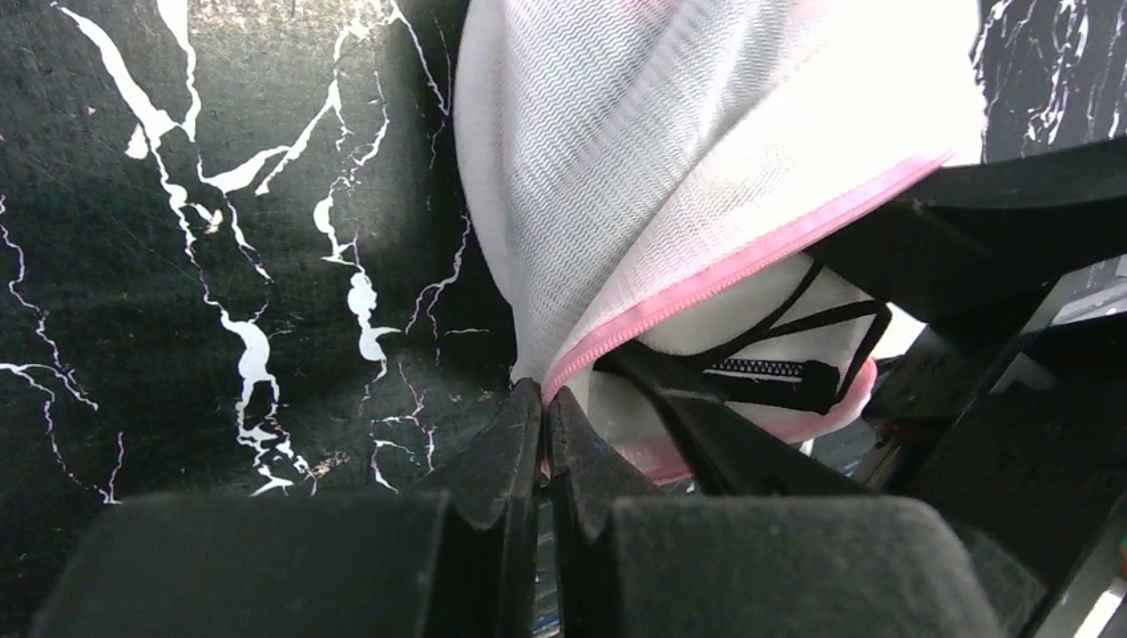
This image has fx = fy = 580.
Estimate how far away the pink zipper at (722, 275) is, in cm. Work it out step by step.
Real size ≈ 9.5 cm
Endpoints: (547, 381), (919, 158)
Size in pixels = sqrt((919 - 547)^2 + (381 - 158)^2) = 434 px
Distance from the camera = focal length * real size / size in pixels = 580 * 9.5 / 434 = 12.7 cm
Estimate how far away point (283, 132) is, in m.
0.151
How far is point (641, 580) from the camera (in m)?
0.031
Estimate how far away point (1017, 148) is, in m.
0.366
